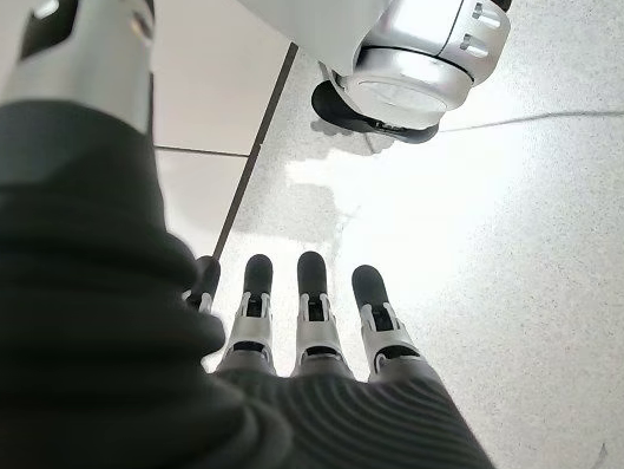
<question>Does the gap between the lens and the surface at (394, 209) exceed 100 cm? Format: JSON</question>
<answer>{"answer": false}</answer>
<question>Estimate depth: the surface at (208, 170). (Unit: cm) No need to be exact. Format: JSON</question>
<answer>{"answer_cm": 44}</answer>
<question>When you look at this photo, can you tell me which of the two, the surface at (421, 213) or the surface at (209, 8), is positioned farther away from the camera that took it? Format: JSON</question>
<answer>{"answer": "surface at (421, 213)"}</answer>
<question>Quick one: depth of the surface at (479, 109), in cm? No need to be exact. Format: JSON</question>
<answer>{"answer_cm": 54}</answer>
